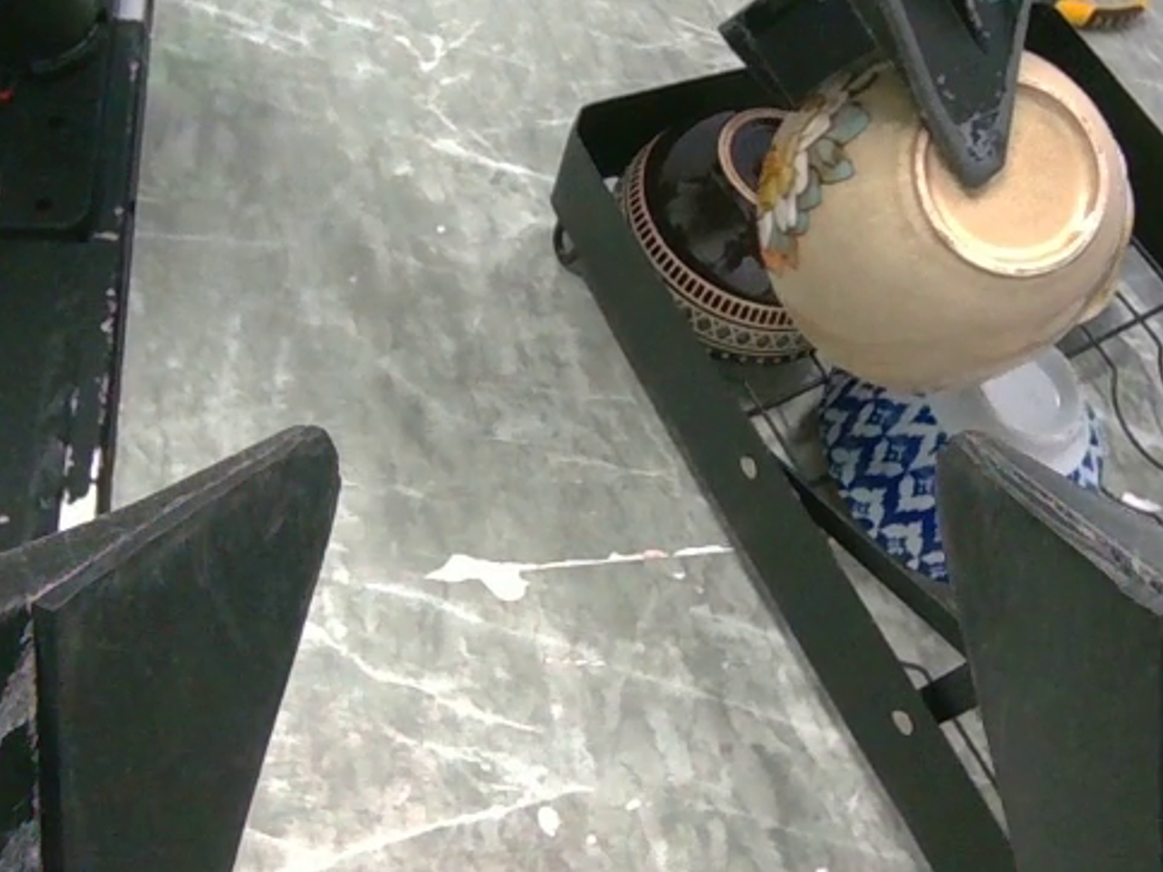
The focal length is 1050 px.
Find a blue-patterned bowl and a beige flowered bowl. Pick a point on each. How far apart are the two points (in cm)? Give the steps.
Blue-patterned bowl: pixel (885, 428), depth ≈ 38.2 cm
Beige flowered bowl: pixel (935, 277), depth ≈ 28.8 cm
Offset in the image plane ≈ 5.2 cm
Depth offset = 38.2 − 28.8 = 9.4 cm
Total distance = √(offset in the image plane² + depth offset²) = √(5.2² + 9.4²) = 10.7 cm
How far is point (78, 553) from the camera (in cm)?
9.6
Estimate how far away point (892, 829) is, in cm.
36.4
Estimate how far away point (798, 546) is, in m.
0.350
